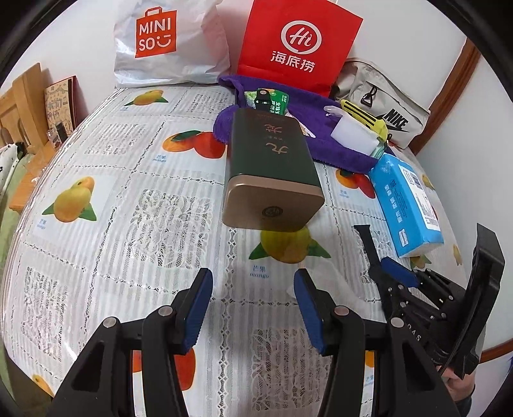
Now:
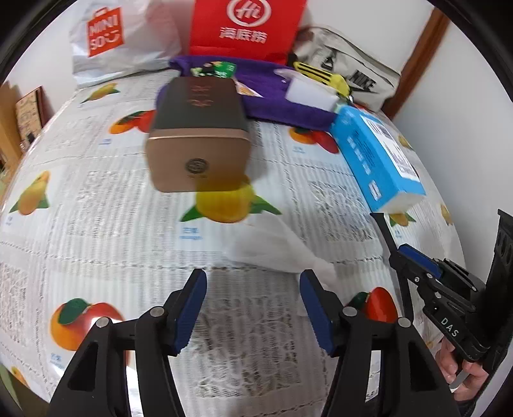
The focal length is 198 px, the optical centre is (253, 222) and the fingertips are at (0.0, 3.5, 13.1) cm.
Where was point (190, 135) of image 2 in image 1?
[276, 187]
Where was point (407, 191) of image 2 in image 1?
[430, 242]
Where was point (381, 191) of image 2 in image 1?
[409, 240]
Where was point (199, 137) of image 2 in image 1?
[284, 190]
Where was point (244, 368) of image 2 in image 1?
[294, 384]
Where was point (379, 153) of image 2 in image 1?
[411, 205]
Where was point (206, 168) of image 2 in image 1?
[279, 214]
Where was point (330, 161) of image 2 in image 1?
[368, 206]
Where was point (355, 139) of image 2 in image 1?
[392, 188]
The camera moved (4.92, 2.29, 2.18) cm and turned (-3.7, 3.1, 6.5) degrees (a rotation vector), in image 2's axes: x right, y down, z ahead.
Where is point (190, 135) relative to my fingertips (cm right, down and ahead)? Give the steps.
In image 1: (276, 187)
Lens distortion: too large to triangulate
Depth ≈ 12.1 cm
Right of the camera ≈ -4.3 cm
Down from the camera ≈ -6.0 cm
Offset = (right, down, depth) - fingertips = (-4.3, -6.0, 12.1) - (0.0, 3.5, 13.1) = (-4.3, -9.5, -1.0) cm
Between the fingers? no
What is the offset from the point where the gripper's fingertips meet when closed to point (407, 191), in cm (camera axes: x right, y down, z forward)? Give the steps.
In image 1: (430, 242)
Lens distortion: too large to triangulate
Depth ≈ 17.2 cm
Right of the camera ≈ 17.7 cm
Down from the camera ≈ -3.6 cm
Offset = (right, down, depth) - fingertips = (17.7, -3.6, 17.2) - (0.0, 3.5, 13.1) = (17.7, -7.1, 4.1) cm
Between the fingers? no
